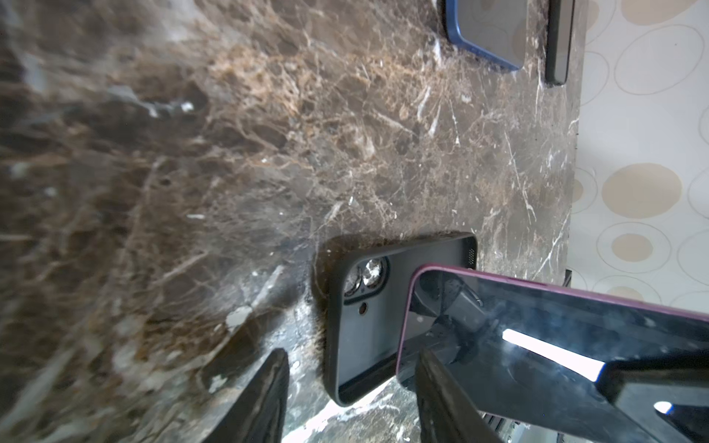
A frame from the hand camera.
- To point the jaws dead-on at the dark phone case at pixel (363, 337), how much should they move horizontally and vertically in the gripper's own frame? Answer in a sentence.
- The in-plane displacement from the gripper axis to the dark phone case at pixel (363, 337) amounts to 0.008 m to the right and 0.030 m down.
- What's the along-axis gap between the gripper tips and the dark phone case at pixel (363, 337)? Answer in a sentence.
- Along where the gripper points, the separation between its tips and the dark phone case at pixel (363, 337) is 0.037 m.
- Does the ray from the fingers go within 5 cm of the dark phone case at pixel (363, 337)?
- yep
